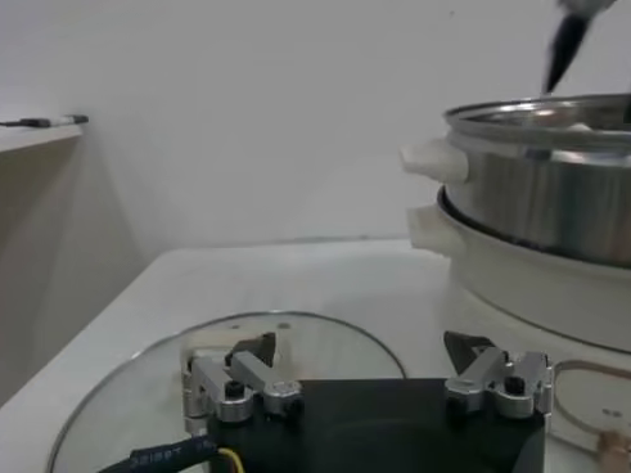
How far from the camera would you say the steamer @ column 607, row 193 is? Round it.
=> 21 centimeters
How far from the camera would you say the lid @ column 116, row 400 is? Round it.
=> 38 centimeters
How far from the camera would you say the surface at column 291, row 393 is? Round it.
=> 16 centimeters
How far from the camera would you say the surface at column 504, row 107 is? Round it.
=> 42 centimeters
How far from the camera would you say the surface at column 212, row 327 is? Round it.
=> 48 centimeters
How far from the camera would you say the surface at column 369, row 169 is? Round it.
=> 65 centimeters
